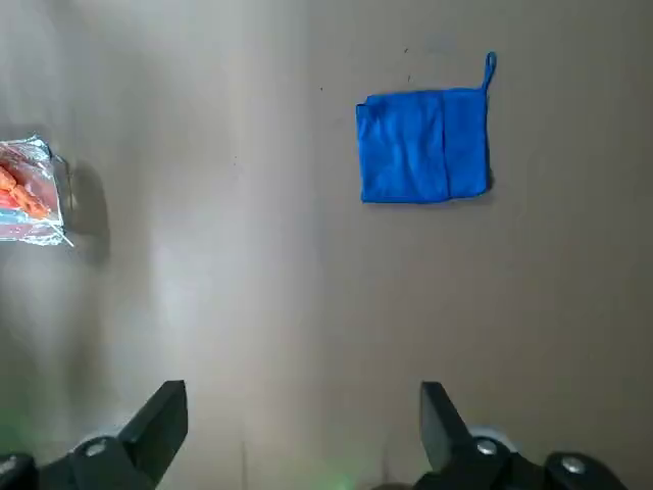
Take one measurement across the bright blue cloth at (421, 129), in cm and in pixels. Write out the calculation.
Physical size: about 16.8 cm
Endpoints: (358, 134), (484, 126)
Size in the image = sqrt((484 - 358)^2 + (134 - 126)^2) = 126 px
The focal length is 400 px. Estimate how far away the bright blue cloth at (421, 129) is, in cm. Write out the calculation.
Depth = focal length * physical size / size in the image = 400 * 16.8 / 126 = 53.3 cm
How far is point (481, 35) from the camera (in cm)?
50.7
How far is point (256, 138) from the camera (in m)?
0.56
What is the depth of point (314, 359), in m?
0.61
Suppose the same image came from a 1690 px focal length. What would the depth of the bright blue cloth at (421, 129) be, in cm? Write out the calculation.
Depth = focal length * physical size / size in the image = 1690 * 16.8 / 126 = 225.3 cm
